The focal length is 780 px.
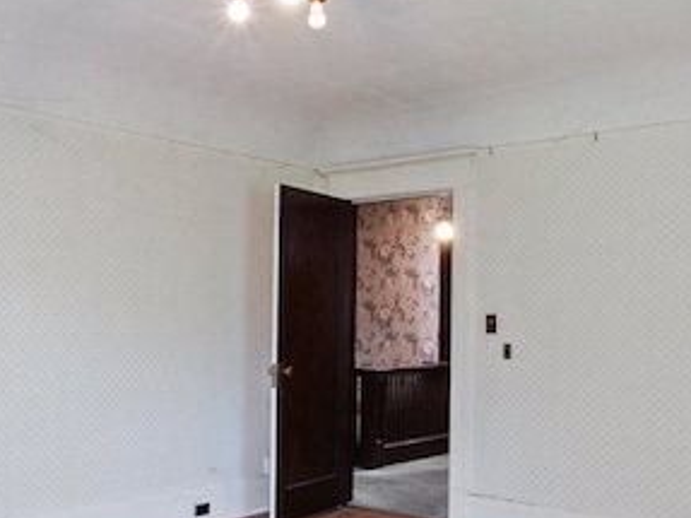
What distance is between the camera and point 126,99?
441cm

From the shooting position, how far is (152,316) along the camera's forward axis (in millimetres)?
4570

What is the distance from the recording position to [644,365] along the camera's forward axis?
4.25 meters

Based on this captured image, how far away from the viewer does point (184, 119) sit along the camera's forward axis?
4737 mm

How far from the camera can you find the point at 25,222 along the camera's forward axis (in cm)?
397

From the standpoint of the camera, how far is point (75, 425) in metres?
4.12

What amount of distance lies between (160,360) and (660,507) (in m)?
2.89

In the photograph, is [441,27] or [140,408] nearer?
[441,27]

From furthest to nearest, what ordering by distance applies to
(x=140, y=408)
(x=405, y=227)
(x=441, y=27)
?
(x=405, y=227) → (x=140, y=408) → (x=441, y=27)

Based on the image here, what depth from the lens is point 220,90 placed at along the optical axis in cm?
469

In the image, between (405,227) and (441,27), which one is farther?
(405,227)

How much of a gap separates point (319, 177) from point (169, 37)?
79.5 inches

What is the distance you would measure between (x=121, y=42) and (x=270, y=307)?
2.13m

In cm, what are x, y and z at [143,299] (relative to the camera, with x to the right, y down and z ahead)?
(-120, 25, 452)

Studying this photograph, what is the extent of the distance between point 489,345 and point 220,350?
66.7 inches

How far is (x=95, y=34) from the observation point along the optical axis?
374cm

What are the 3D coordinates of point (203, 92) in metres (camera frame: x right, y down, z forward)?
(-0.86, -0.99, 4.71)

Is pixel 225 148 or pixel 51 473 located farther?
pixel 225 148

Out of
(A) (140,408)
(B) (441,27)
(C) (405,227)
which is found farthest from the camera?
(C) (405,227)

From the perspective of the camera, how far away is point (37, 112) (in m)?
4.04

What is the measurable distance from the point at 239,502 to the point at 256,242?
172 centimetres

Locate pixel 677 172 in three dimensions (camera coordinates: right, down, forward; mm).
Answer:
(1710, -437, 4228)

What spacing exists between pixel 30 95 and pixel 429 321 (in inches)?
192
